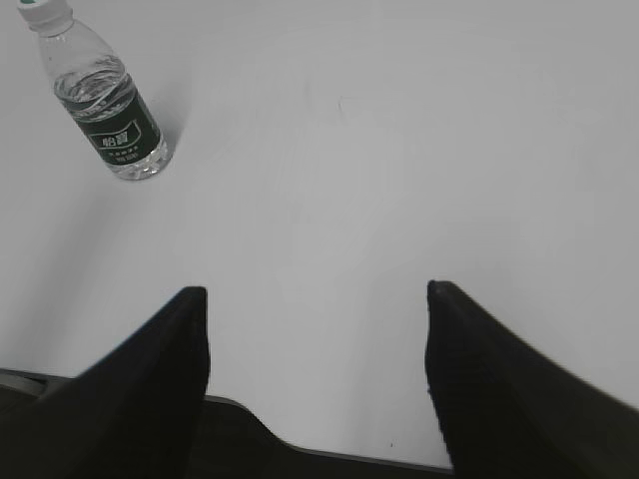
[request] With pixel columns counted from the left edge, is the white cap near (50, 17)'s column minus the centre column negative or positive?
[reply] Negative.
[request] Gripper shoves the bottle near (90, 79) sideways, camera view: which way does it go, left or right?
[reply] Left.
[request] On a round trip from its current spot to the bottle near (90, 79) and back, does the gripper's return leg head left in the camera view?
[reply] No.
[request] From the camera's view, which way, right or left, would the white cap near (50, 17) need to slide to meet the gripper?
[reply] Right.
